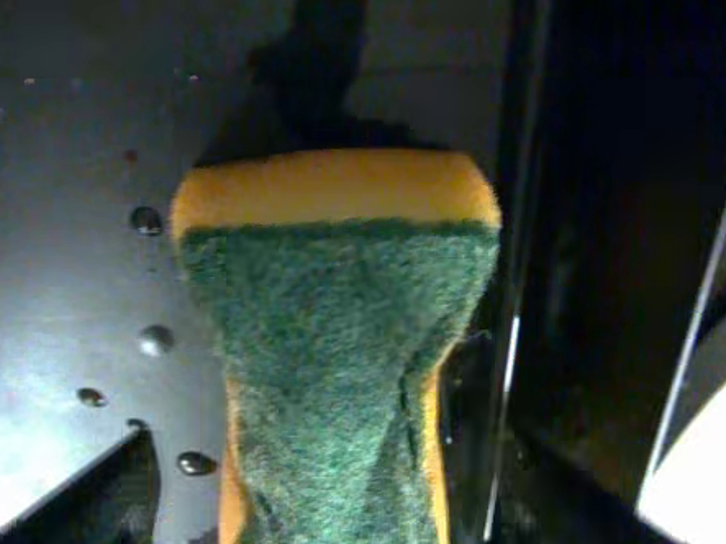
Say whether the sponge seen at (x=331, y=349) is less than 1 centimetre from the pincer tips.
No.
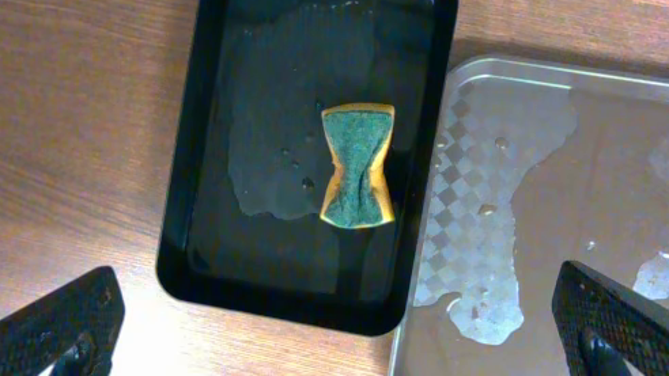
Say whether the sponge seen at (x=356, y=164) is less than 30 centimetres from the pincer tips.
Yes.
